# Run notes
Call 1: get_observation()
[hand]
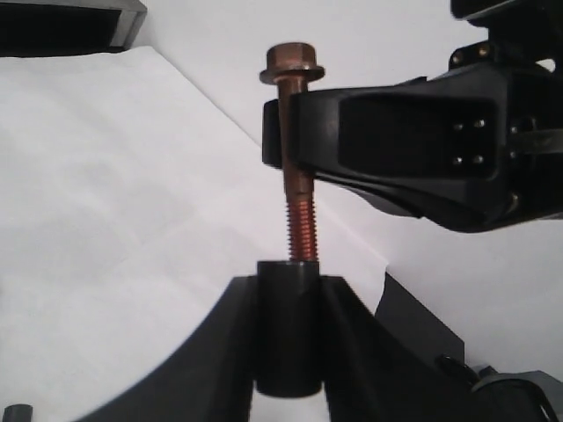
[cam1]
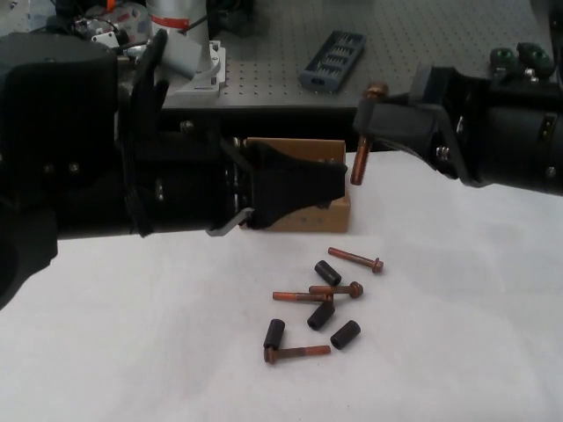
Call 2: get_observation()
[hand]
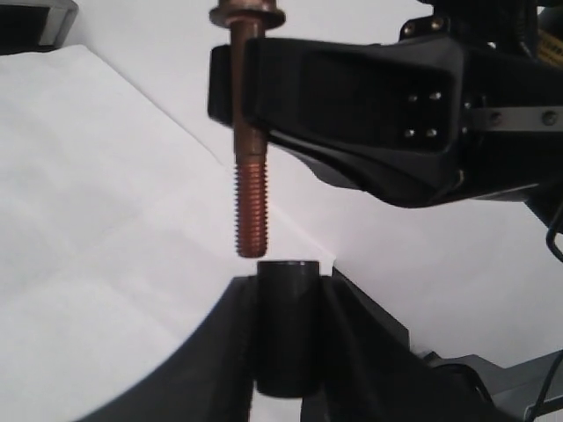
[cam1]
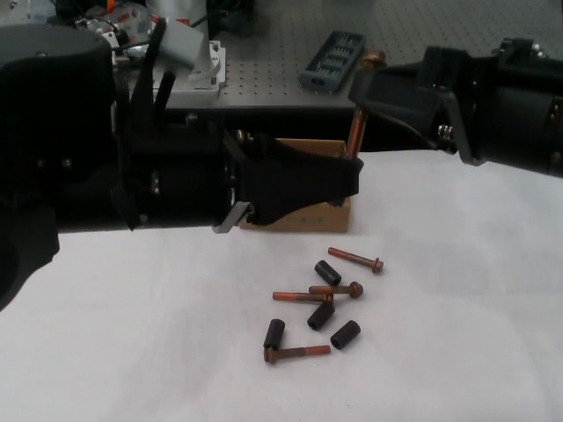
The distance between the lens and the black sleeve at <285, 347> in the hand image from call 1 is 10.3 centimetres.
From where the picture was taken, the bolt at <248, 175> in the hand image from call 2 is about 12.9 centimetres away.
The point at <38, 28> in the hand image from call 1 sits 63.3 centimetres from the camera.
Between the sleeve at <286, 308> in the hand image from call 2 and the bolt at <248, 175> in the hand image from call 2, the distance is 4.2 centimetres.
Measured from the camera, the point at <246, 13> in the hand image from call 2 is 12.4 centimetres away.
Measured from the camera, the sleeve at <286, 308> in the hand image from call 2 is 10.5 centimetres away.
